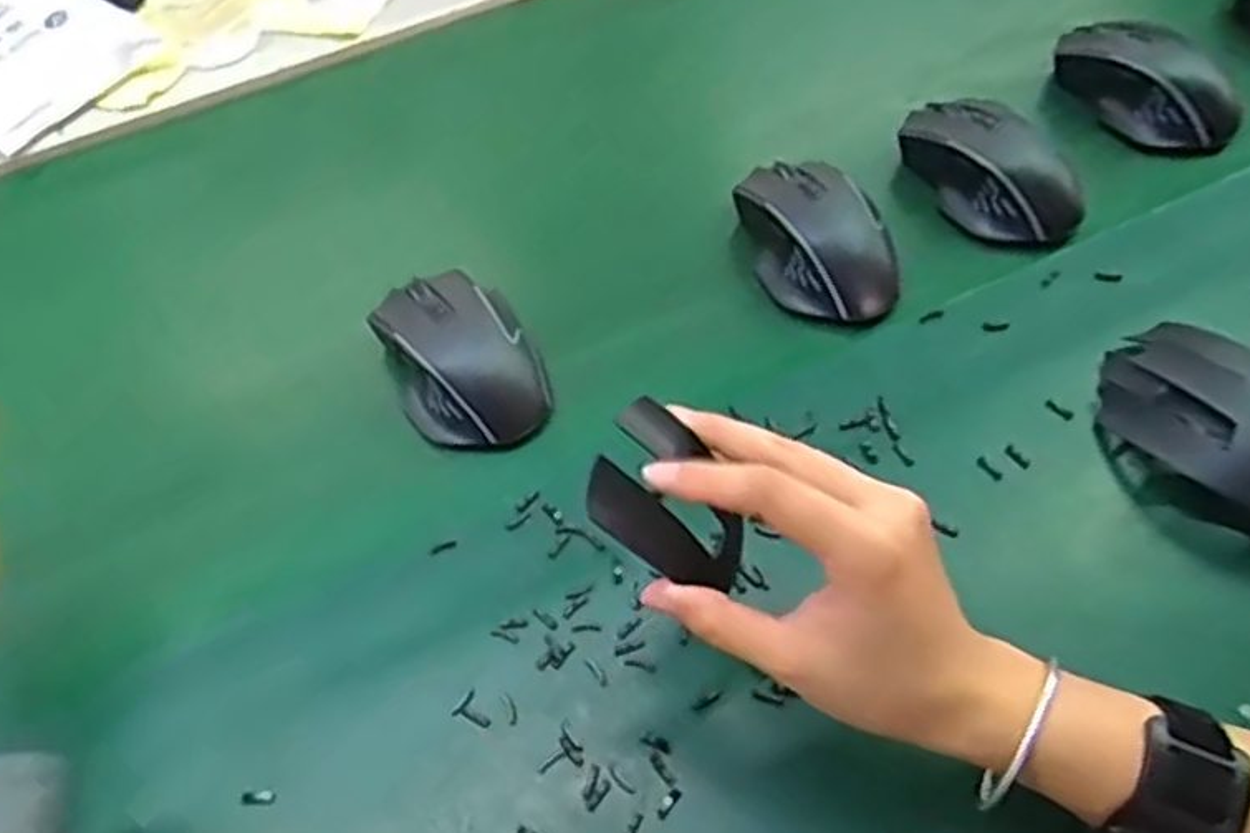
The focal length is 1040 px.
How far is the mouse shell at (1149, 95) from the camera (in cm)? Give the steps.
Edges: (1076, 26), (1225, 146)
True span ≈ 11.7 cm
Span in pixels = √((1225 − 1076)² + (146 − 26)²) = 191 px
Depth = focal length × true span / span in pixels = 1040 × 11.7 / 191 = 63.7 cm
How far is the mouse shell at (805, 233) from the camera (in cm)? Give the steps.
Edges: (746, 234), (890, 235)
True span ≈ 8.0 cm
Span in pixels = √((890 − 746)² + (235 − 234)²) = 144 px
Depth = focal length × true span / span in pixels = 1040 × 8.0 / 144 = 57.8 cm
